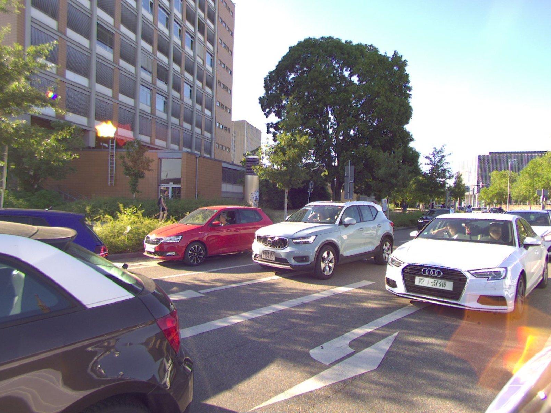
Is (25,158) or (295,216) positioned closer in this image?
(295,216)

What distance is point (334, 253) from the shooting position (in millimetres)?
7360

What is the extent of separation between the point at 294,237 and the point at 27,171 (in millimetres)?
25236

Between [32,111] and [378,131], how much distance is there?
29.5 meters

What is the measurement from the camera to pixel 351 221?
306 inches

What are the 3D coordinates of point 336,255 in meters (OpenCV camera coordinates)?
(1.28, 0.99, 7.37)

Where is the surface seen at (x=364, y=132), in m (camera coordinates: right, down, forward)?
(8.44, -6.76, 33.11)

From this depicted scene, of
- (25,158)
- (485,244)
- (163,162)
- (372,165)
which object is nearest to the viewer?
(485,244)

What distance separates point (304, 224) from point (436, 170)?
3015cm

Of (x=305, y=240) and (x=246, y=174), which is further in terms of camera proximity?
(x=246, y=174)

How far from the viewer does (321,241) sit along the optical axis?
23.1ft

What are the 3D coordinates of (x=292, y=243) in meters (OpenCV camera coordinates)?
(0.33, 0.73, 6.96)

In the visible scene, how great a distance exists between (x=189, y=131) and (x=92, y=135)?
64.9 feet

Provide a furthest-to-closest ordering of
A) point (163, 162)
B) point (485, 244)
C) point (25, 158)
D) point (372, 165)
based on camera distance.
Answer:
point (372, 165), point (163, 162), point (25, 158), point (485, 244)

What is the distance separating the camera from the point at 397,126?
3260 centimetres

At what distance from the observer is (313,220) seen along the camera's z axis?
8.04 metres

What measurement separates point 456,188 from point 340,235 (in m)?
48.2

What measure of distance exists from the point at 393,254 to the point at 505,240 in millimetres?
1549

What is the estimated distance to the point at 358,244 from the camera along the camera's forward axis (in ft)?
26.6

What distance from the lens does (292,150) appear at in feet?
47.6

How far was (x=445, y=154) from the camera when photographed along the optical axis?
32.7m

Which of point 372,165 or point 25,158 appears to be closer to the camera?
point 25,158

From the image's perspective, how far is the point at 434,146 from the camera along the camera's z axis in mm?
34567
